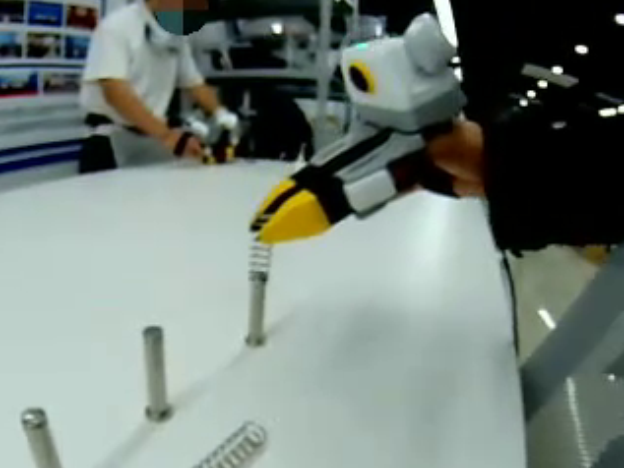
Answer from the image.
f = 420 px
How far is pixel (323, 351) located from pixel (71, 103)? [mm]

It's about 2660 mm.

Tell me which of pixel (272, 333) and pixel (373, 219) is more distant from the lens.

pixel (373, 219)

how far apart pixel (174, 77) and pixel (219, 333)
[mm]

About 1432 mm.

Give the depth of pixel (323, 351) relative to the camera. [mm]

Around 326 mm.

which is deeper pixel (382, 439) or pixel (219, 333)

Pixel (219, 333) sits farther back.

